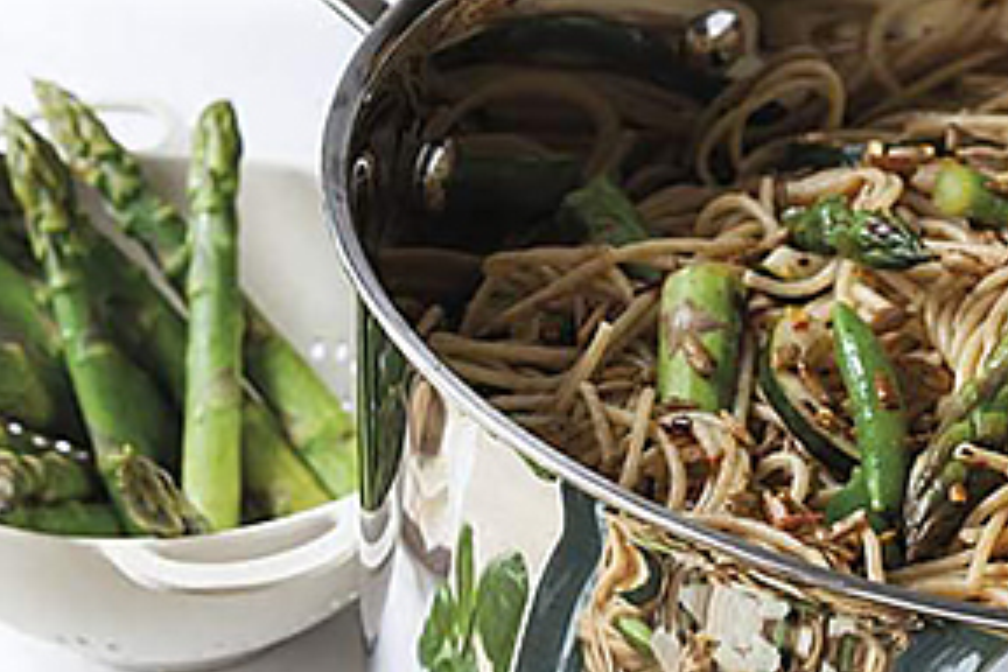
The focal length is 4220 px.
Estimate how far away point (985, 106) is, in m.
0.939
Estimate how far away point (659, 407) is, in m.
0.832
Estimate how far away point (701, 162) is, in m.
0.931
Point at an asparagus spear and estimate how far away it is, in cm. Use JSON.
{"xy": [215, 323], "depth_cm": 93.1}
